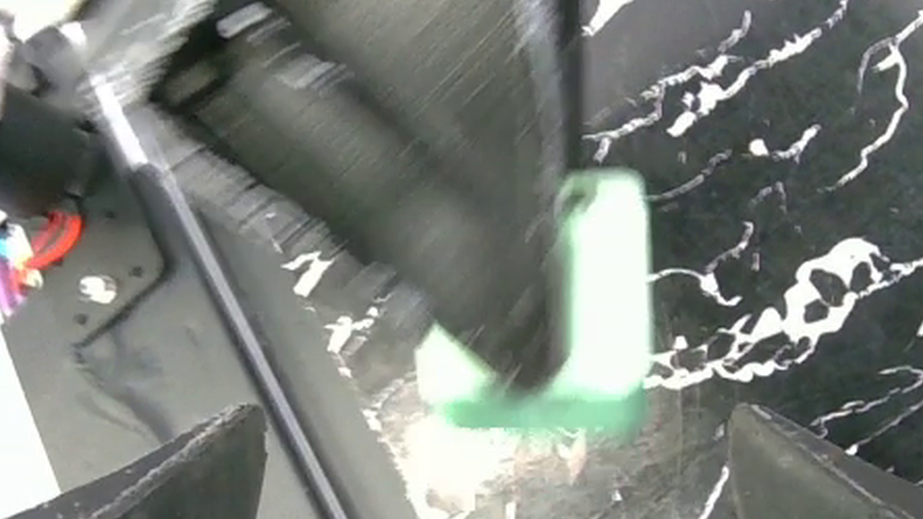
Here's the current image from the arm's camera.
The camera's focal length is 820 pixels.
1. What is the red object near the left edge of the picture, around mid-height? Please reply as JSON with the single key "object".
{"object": "a looped red wire or cable"}
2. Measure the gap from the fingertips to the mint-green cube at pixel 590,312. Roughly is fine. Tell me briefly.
roughly 3 cm
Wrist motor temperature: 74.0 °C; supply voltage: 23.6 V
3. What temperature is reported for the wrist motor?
The reported wrist motor temperature is 74.0 °C.
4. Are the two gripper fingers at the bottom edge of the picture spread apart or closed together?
The two gripper fingers are spread apart.
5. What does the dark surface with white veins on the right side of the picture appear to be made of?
It appears to be made of black marble or a material patterned to resemble it.
